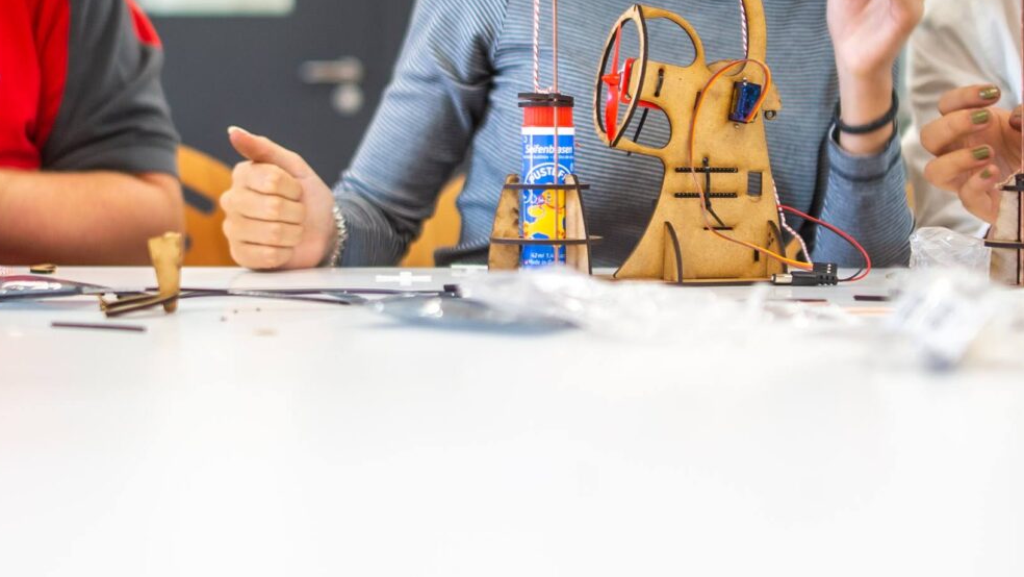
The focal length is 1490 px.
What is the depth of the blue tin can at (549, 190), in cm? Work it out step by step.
Endpoints: (553, 91), (551, 266)
Physical size ≈ 14.5 cm
Size in the image = √((553 − 551)² + (266 − 91)²) = 175 px
Depth = focal length × physical size ÷ size in the image = 1490 × 14.5 ÷ 175 = 123.5 cm
